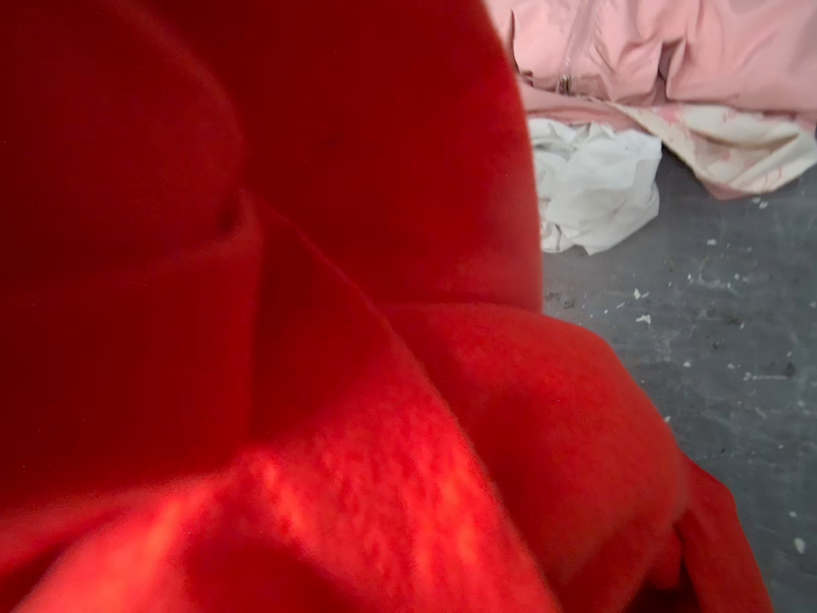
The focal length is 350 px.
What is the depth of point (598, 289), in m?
0.330
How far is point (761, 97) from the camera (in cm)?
31.1
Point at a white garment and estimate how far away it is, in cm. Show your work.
Pixel: (593, 165)
Endpoints: (589, 253), (595, 123)
Size in pixels = √((595 - 589)² + (253 - 123)²) = 130 px
True size ≈ 12.6 cm
Depth = focal length × true size / size in pixels = 350 × 12.6 / 130 = 33.9 cm
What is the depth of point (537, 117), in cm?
38.6
